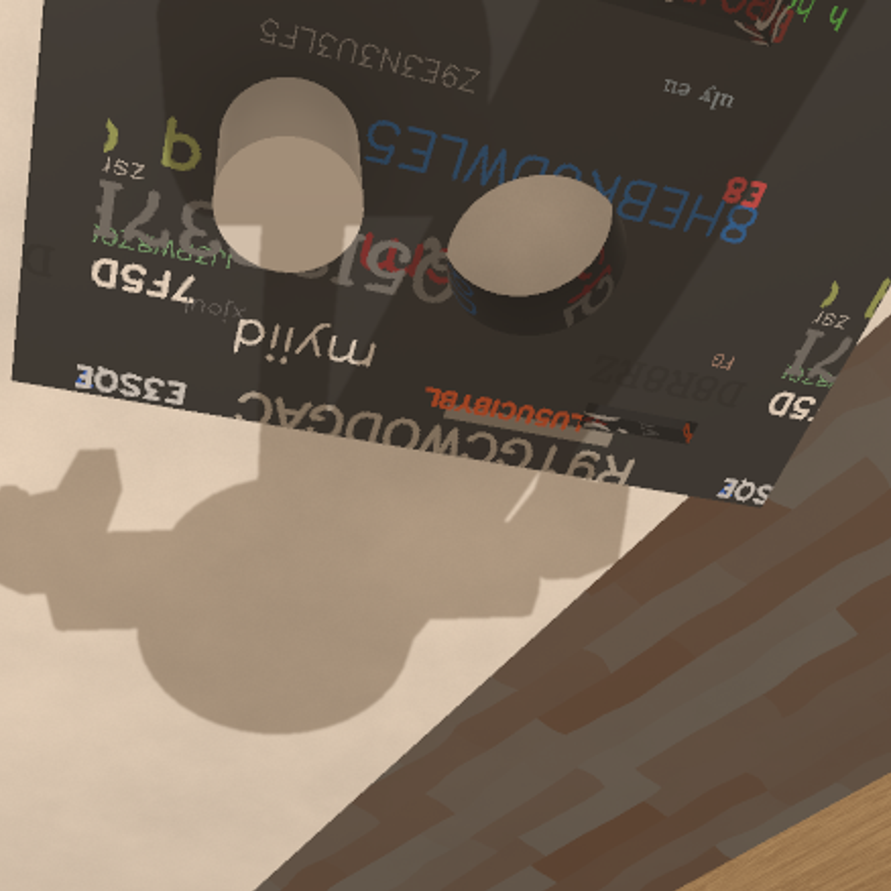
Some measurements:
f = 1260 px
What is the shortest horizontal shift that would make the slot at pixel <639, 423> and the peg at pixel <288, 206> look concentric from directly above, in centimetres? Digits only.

12

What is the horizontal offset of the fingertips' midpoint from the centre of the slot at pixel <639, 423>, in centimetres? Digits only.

11

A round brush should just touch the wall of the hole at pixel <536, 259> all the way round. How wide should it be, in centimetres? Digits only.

4

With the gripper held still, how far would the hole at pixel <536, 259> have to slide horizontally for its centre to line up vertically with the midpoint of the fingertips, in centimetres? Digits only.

6

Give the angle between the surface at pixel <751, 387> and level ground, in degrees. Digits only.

0

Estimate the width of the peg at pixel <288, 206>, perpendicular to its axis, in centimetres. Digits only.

3

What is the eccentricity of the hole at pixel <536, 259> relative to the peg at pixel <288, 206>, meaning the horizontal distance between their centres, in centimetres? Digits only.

6

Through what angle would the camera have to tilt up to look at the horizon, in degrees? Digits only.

51

